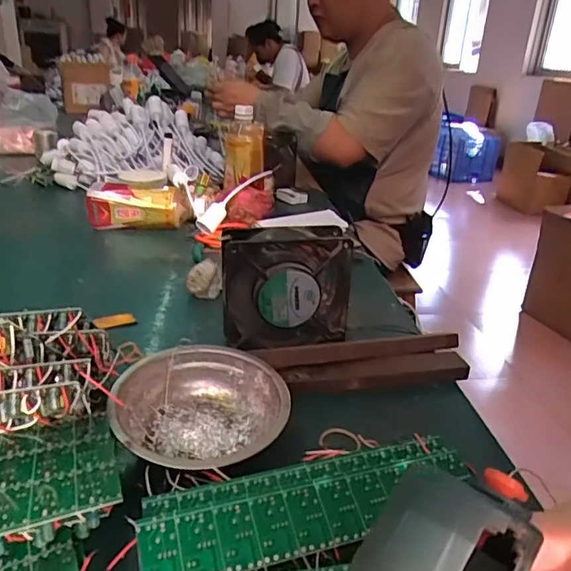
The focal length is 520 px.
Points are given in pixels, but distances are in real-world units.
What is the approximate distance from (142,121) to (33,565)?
97.4 centimetres

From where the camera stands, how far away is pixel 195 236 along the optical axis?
770mm

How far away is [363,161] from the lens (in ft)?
3.86

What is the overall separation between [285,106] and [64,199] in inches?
19.74

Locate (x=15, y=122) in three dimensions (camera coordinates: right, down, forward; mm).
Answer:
(-699, -421, 1339)

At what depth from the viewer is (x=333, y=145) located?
3.671ft

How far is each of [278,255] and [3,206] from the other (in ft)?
2.34

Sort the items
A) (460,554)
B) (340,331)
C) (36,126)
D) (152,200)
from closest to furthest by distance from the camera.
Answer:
(460,554) < (340,331) < (152,200) < (36,126)

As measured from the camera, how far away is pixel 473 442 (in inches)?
18.17

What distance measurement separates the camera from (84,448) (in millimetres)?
298

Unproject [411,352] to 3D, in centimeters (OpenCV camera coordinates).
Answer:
(12.2, 6.5, 50.3)

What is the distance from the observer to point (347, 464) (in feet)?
1.12

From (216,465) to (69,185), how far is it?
0.87 m

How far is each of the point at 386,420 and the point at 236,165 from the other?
56.4cm

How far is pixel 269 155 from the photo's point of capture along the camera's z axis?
1.08 metres

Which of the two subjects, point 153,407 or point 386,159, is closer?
point 153,407

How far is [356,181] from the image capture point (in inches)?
48.26

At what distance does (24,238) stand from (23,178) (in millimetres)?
211

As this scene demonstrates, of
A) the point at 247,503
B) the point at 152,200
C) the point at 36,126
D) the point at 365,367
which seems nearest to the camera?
the point at 247,503

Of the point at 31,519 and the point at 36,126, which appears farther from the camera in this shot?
the point at 36,126

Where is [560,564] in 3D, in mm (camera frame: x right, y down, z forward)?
(101, 102, 189)

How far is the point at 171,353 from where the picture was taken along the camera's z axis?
1.392 feet

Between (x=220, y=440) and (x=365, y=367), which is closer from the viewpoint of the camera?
(x=220, y=440)
